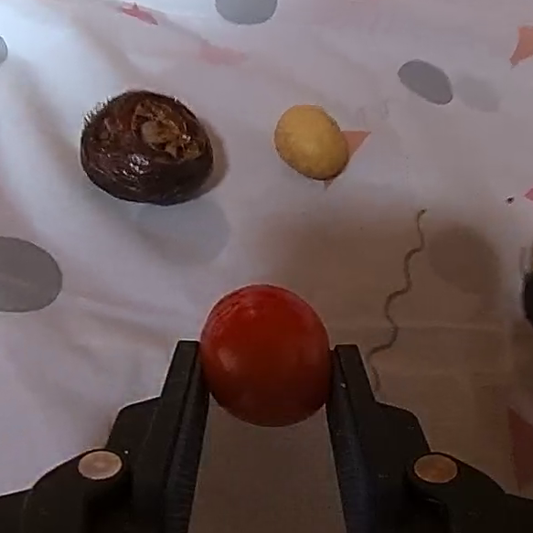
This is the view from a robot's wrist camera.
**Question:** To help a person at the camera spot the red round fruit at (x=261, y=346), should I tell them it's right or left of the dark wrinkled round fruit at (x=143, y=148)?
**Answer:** right

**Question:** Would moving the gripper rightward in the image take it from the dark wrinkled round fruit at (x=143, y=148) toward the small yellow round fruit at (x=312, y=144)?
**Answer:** yes

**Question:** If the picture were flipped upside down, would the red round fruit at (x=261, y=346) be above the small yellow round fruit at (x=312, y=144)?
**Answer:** yes

